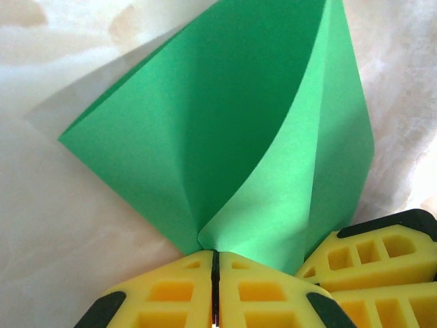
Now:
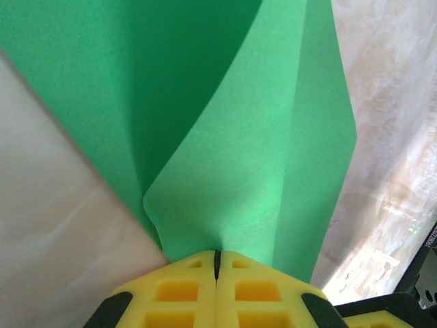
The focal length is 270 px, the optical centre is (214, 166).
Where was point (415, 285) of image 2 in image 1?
out of view
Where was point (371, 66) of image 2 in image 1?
[408, 108]
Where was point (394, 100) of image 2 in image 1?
[428, 136]
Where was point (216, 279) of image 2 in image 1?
on the gripper
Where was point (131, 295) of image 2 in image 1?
on the gripper
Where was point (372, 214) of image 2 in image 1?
hidden
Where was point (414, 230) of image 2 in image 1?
out of view
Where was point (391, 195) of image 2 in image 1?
hidden
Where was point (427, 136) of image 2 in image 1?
out of view
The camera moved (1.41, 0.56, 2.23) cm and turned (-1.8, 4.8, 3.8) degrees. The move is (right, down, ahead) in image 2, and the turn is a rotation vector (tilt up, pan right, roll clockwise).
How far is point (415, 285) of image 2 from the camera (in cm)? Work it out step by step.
Match in image 1: out of view, so can't triangulate
Estimated depth ≈ 32.9 cm
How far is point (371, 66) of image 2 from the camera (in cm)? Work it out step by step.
Match in image 1: (408, 108)
Lens distortion: small
With the camera's turn undone = (408, 108) rotated by (1.8, -4.8, -3.8) degrees = (373, 91)
Disparity in y = 91 - 66 = 25 px
Pixels from centre = 91 - 166 = -75 px
Depth = (focal length × move down - pixels from centre × move ahead) / disparity = (270 × 0.56 - (-75) × 2.23) / 25 = (151.2 - (-167.25)) / 25 = 318.45 / 25 = 12.7 cm
